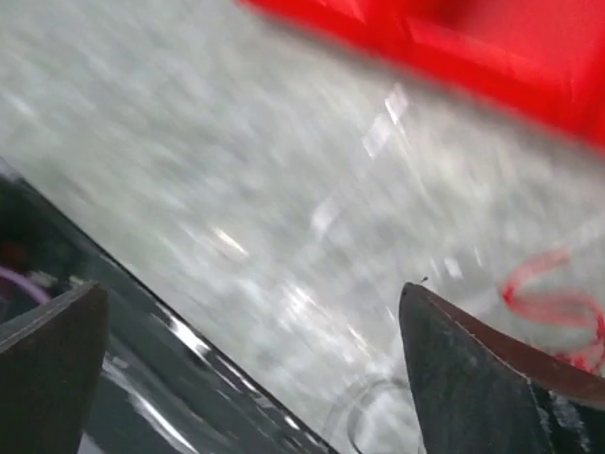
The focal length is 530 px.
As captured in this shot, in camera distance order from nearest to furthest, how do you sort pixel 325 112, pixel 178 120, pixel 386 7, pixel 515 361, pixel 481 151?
pixel 515 361
pixel 386 7
pixel 481 151
pixel 325 112
pixel 178 120

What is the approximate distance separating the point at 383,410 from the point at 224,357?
0.113 meters

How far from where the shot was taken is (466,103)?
32.9 cm

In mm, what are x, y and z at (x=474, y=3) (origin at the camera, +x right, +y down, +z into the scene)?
(107, -139, 333)

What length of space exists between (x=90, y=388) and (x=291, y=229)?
23.5 cm

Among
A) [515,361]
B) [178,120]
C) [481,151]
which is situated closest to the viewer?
[515,361]

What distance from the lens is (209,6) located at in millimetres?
409

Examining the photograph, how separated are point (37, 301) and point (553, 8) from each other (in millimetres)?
426

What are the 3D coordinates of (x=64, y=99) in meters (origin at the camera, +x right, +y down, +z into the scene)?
(-0.210, -0.113, 0.453)

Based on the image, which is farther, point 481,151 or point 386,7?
point 481,151

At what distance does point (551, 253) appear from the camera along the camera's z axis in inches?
11.89

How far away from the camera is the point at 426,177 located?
1.090 ft

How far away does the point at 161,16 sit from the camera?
42.5 centimetres

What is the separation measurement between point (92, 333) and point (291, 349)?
0.228 m

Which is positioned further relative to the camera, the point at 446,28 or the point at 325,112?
the point at 325,112

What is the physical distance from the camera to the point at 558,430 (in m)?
0.068

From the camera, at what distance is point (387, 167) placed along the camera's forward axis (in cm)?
34.2

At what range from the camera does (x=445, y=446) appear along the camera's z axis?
0.111 meters

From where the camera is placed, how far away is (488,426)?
0.293ft

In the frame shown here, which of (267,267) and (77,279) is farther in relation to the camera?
(77,279)

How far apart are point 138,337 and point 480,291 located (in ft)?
0.801

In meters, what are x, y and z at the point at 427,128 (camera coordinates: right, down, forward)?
(0.078, -0.061, 0.336)

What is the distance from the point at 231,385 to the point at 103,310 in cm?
23.5
